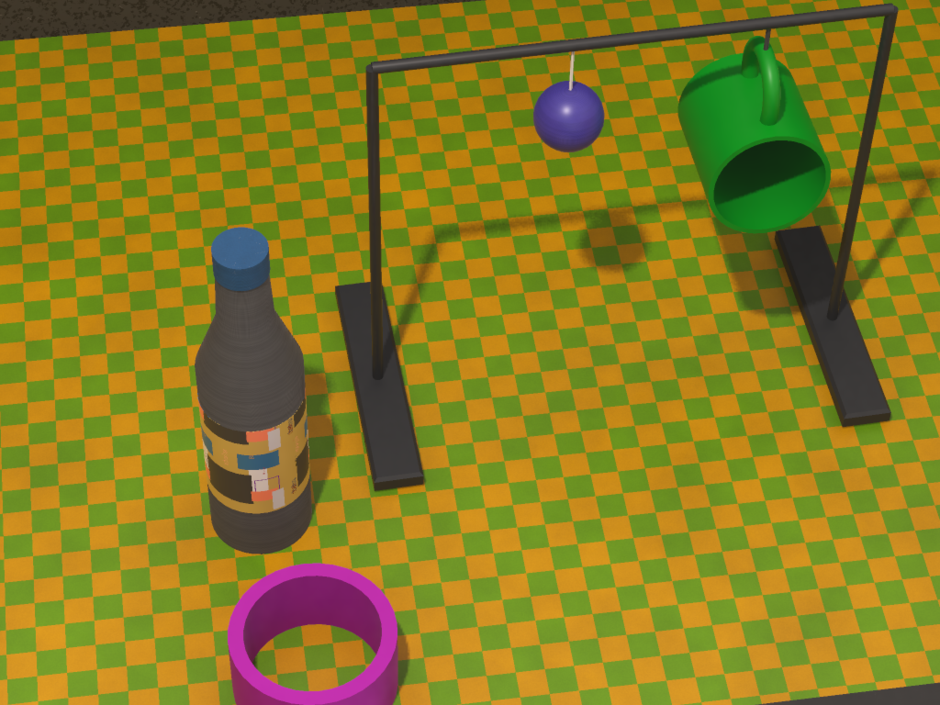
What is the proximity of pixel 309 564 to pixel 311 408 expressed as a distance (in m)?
0.16

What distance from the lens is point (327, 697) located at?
131.0cm

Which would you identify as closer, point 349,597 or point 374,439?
point 349,597

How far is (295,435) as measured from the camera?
136.4 cm

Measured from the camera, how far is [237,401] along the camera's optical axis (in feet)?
4.34

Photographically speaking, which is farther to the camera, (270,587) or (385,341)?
(385,341)

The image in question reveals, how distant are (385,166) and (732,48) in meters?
0.27

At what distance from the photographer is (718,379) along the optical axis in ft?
4.99

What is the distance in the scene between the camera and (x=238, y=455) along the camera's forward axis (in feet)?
4.46

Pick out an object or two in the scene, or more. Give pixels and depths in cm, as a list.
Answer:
- ball (568,117): 134.1 cm

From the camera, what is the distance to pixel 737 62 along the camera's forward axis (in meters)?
1.40

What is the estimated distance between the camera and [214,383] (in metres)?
1.32

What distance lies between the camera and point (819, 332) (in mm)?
1532

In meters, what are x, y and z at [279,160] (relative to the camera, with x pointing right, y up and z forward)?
(-0.128, 0.129, 1.640)

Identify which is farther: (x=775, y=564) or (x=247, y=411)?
(x=775, y=564)

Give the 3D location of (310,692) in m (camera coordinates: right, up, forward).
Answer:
(-0.086, -0.183, 1.311)

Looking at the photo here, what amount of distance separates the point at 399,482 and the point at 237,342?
0.627 ft

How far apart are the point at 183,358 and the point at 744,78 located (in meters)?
0.40
